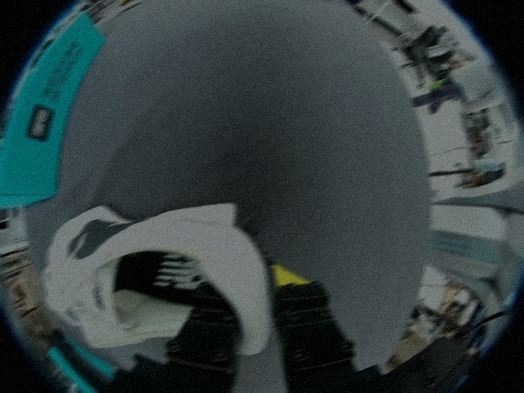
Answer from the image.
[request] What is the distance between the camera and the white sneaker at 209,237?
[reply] About 8.0 centimeters.
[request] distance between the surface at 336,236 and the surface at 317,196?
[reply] About 5.2 centimeters.
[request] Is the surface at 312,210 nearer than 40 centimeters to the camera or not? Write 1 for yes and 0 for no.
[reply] 1
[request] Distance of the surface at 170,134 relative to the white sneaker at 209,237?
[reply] About 13.5 centimeters.
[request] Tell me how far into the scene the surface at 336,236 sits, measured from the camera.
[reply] About 17.9 centimeters.
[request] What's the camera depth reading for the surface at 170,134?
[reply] About 15.5 centimeters.
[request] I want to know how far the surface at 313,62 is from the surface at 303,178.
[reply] About 17.2 centimeters.
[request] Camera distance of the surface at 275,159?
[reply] About 16.9 centimeters.
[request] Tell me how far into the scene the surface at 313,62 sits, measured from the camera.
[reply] About 17.6 centimeters.
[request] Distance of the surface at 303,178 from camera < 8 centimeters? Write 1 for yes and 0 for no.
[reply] 0
